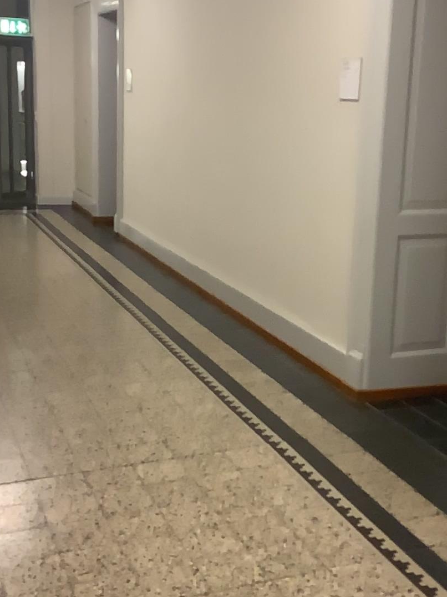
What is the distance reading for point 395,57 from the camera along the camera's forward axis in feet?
13.6

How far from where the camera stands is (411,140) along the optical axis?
428cm

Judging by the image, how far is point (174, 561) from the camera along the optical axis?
2.96 meters

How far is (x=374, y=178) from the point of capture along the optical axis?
4295mm

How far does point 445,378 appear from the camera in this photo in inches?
184

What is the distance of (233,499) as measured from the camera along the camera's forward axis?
11.2 ft

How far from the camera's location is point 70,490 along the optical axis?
3450mm

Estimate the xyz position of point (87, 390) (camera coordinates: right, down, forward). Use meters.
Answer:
(-0.69, 0.46, 4.53)

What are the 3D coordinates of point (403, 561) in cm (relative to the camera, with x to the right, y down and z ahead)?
(60, 88, 297)

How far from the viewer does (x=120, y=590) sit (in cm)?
279

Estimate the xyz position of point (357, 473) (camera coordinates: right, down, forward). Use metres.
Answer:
(0.55, 0.72, 3.63)

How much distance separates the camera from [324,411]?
14.2 feet
